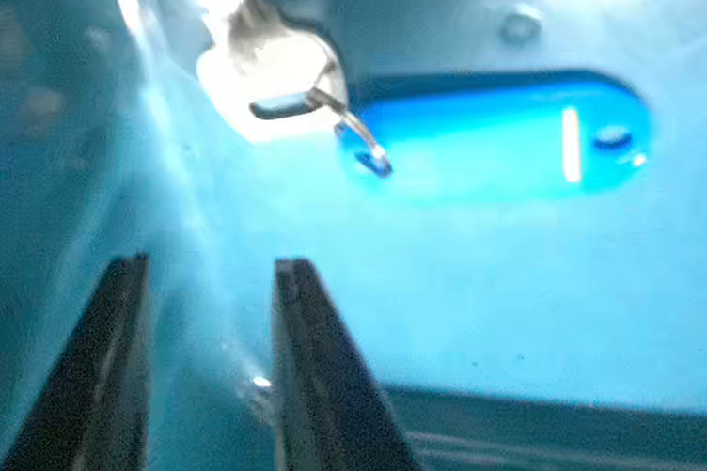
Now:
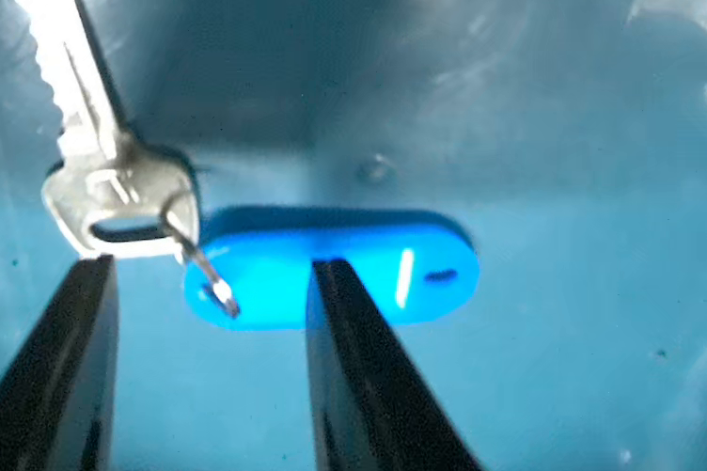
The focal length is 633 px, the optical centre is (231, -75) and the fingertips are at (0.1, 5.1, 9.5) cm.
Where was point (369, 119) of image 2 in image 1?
out of view
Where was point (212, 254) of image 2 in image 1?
[364, 121]
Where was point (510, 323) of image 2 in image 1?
out of view
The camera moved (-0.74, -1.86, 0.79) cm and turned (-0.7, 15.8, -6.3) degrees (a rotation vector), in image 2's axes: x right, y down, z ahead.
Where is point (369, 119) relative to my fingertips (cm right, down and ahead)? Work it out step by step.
Match in image 1: out of view, so can't triangulate
Estimated depth ~ 9.4 cm
Right of the camera ~ 2.1 cm
Down from the camera ~ 2.7 cm
Offset = (right, down, depth) - fingertips = (2.1, 2.7, 9.4) - (0.1, 5.1, 9.5) = (2.0, -2.4, -0.1) cm
Between the fingers? no
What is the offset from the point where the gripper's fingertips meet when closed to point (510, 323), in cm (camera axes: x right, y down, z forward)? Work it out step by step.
Match in image 1: out of view, so can't triangulate
Estimated depth ~ 11.4 cm
Right of the camera ~ 5.1 cm
Down from the camera ~ 6.7 cm
Offset = (right, down, depth) - fingertips = (5.1, 6.7, 11.4) - (0.1, 5.1, 9.5) = (5.0, 1.6, 1.9) cm
Between the fingers? no
